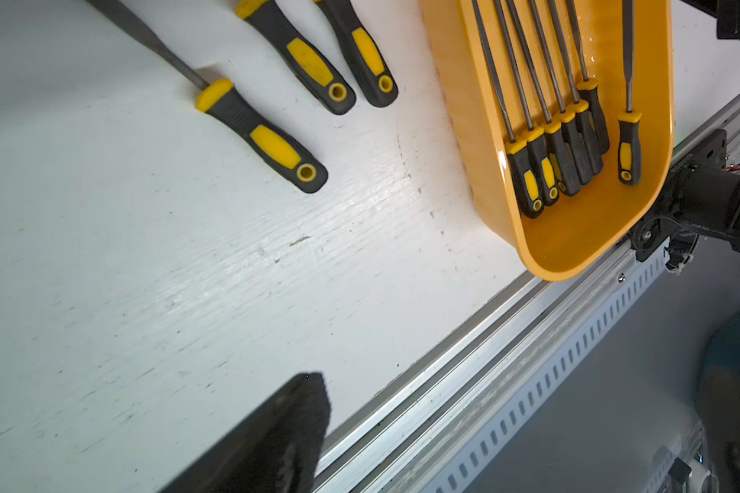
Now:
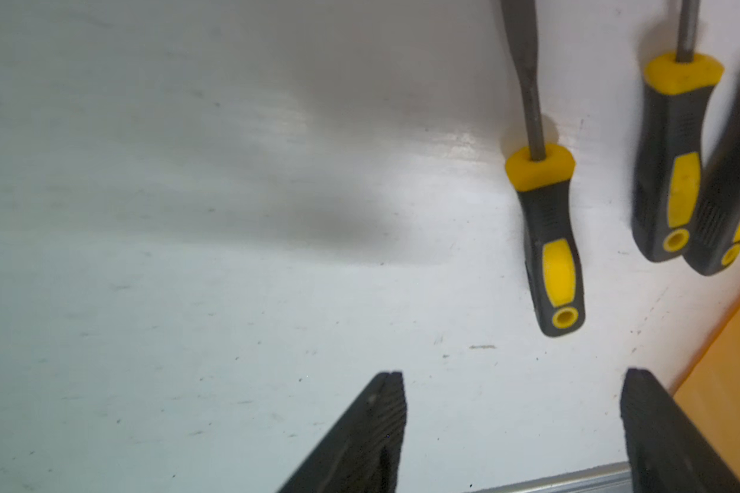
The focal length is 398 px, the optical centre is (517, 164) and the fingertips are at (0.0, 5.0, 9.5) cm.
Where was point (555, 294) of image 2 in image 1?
[285, 160]
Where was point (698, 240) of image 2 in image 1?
[360, 86]
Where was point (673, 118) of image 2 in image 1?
[264, 26]
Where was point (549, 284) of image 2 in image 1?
[275, 156]
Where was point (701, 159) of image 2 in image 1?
[308, 39]
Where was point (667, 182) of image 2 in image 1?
[294, 61]
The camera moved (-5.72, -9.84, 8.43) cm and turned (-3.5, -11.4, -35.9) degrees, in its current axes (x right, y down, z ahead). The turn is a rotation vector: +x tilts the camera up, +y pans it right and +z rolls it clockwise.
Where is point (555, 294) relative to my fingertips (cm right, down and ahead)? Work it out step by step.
In image 1: (285, 160)
Lens distortion: small
Without the rotation = (285, 160) rotated by (3.5, 11.4, 35.9) degrees = (424, 35)
Disparity in y = 35 − 294 = -259 px
Pixels from centre = 35 − 164 = -129 px
Depth = (focal length × move down − pixels from centre × move ahead) / disparity = (398 × (-9.84) − (-129) × 8.43) / (-259) = (-3916.32 − (-1087.47)) / (-259) = -2828.85 / (-259) = 10.9 cm
Right of the camera ≈ 1.0 cm
Down from the camera ≈ 3.3 cm
Offset = (right, down, depth) − fingertips = (1.0, 3.3, 10.9) − (0.0, 5.0, 9.5) = (1.0, -1.7, 1.4) cm
If I closed now, would that point be between the fingertips? no
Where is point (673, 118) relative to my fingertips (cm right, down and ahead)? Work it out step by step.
In image 1: (264, 26)
Lens distortion: small
Without the rotation = (264, 26) rotated by (3.5, 11.4, 35.9) degrees = (479, -84)
Disparity in y = -84 − 118 = -202 px
Pixels from centre = -84 − 164 = -248 px
Depth = (focal length × move down − pixels from centre × move ahead) / disparity = (398 × (-9.84) − (-248) × 8.43) / (-202) = (-3916.32 − (-2090.64)) / (-202) = -1825.68 / (-202) = 9.0 cm
Right of the camera = (x − centre x) × depth / focal length = (673 − 517) × 9.0 / 398 = 3.5 cm
Down from the camera = (y − centre y) × depth / focal length = (118 − 164) × 9.0 / 398 = -1.0 cm
Offset = (right, down, depth) − fingertips = (3.5, -1.0, 9.0) − (0.0, 5.0, 9.5) = (3.5, -6.0, -0.5) cm
If I closed now, would that point be between the fingertips? no
